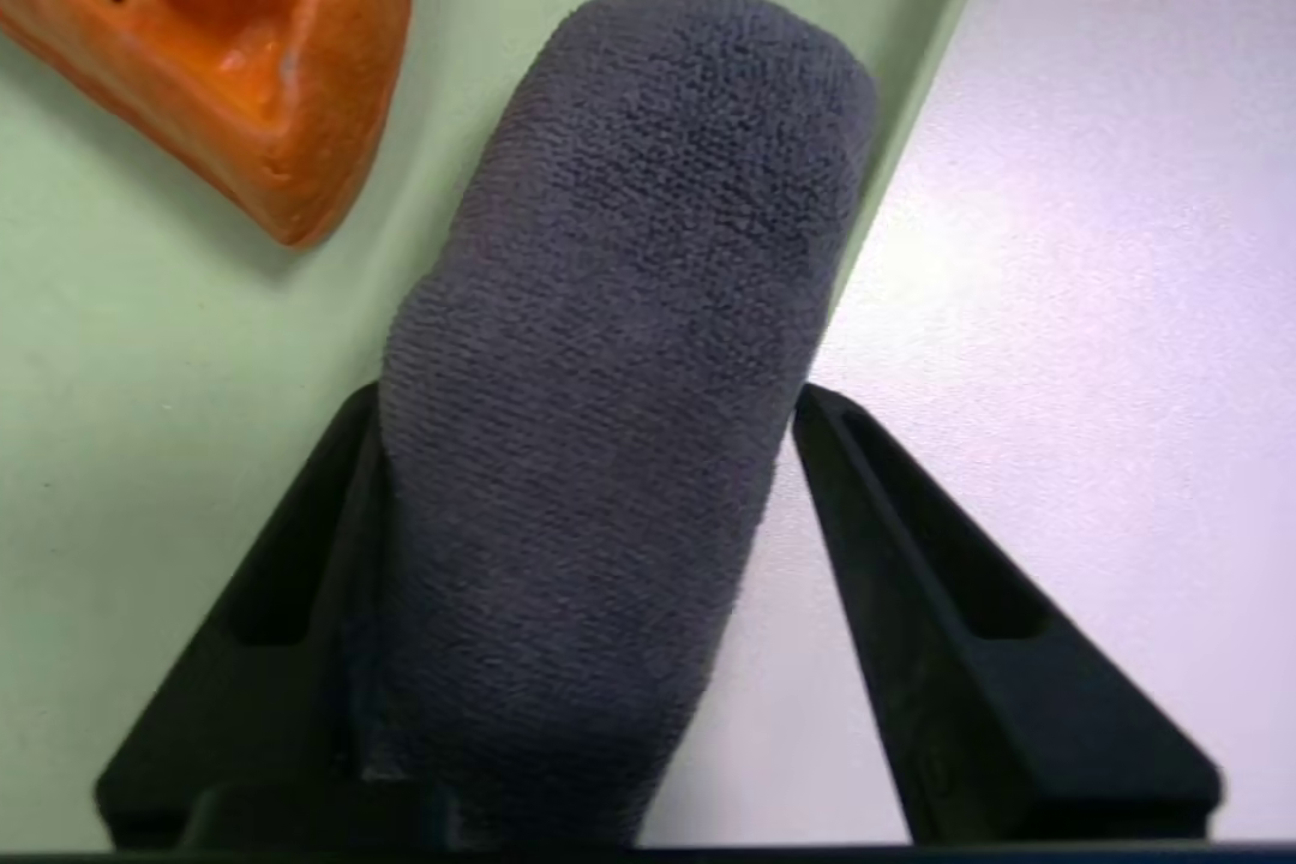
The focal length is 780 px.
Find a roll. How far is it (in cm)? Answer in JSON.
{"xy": [599, 421], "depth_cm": 10.1}
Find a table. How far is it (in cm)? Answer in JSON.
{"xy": [1092, 299], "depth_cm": 13.2}
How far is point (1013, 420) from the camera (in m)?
0.134
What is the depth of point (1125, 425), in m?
0.134
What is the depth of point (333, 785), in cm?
6.6
